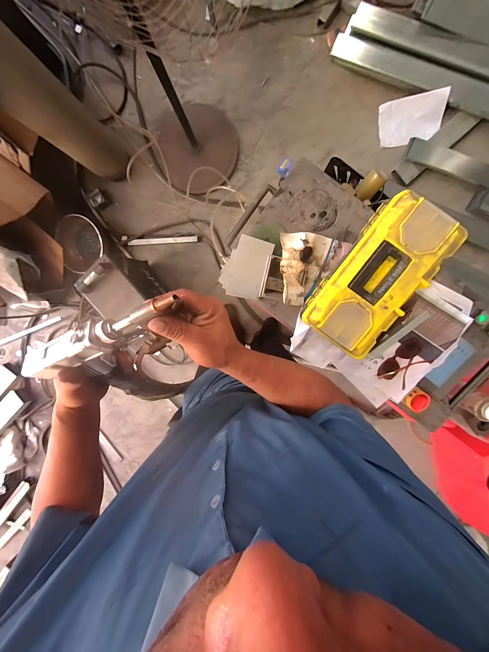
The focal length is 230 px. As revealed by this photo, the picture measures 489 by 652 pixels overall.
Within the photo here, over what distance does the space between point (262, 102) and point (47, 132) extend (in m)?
1.104

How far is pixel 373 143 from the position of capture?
1.307m

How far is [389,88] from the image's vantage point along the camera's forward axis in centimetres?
128.2

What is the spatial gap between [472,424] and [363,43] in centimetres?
194.0

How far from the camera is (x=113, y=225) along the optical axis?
147.3 cm

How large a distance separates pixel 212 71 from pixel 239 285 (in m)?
1.487

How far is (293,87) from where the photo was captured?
1.305m

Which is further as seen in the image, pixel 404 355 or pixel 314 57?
pixel 314 57

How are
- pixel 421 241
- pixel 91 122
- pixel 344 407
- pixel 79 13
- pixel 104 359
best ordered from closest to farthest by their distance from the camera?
1. pixel 104 359
2. pixel 344 407
3. pixel 421 241
4. pixel 91 122
5. pixel 79 13

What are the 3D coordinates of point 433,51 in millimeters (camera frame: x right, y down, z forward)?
(1004, -1462, 1242)

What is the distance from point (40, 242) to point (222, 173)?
3.776 ft

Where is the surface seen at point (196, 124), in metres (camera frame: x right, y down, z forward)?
(-0.263, -1.100, 1.275)

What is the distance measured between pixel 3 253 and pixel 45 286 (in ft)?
1.517

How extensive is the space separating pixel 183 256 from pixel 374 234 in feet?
3.815

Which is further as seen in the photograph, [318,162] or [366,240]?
[318,162]

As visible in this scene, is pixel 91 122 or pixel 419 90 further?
pixel 419 90

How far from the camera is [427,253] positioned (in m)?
0.494

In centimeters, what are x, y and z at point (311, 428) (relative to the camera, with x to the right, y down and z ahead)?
(9.1, 13.8, 31.4)

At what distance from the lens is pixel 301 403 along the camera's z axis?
0.359m

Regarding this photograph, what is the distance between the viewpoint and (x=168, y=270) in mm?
1483

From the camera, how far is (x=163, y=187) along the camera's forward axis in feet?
4.646

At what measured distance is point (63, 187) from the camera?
152.3cm

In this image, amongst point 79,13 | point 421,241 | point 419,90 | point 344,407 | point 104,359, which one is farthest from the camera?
point 79,13
